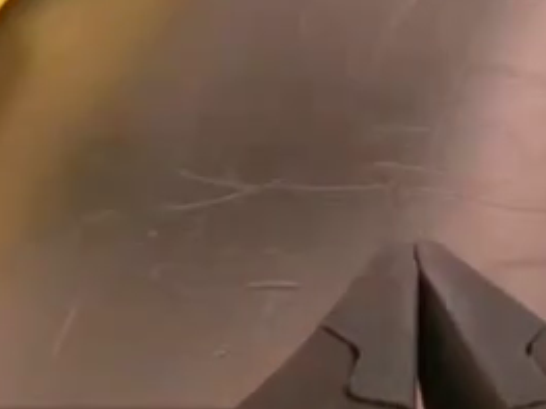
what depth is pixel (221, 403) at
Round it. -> Roughly 18 centimeters from the viewpoint.
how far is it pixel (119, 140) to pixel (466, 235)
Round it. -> roughly 12 centimeters
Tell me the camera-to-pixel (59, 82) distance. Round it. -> Close to 26 centimeters.
